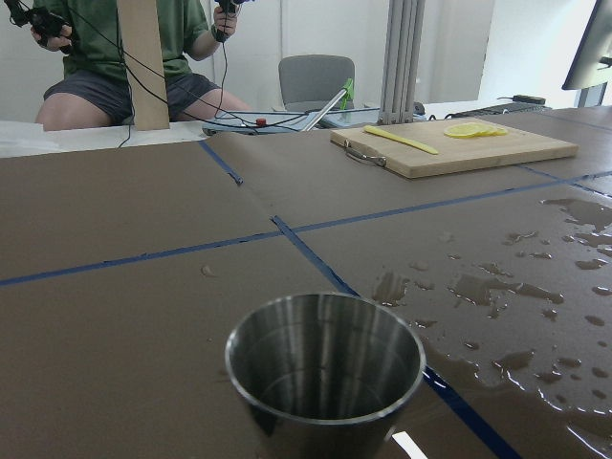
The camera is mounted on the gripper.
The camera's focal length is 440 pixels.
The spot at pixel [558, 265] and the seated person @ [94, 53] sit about 1.58 m from each other.
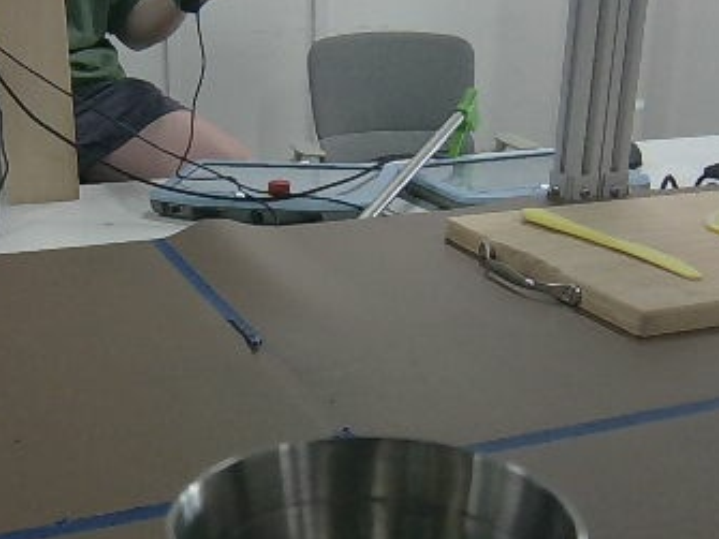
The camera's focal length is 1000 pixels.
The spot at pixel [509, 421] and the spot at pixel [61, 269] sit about 0.36 m from each other.
